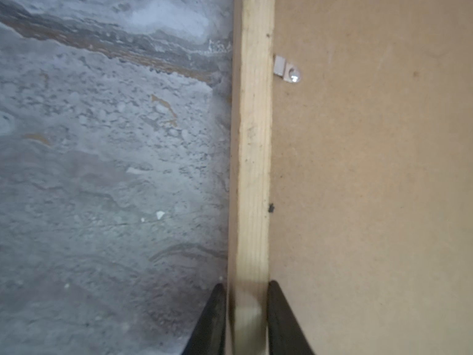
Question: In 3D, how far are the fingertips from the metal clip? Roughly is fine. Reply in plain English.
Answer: I'd put it at 4 inches.

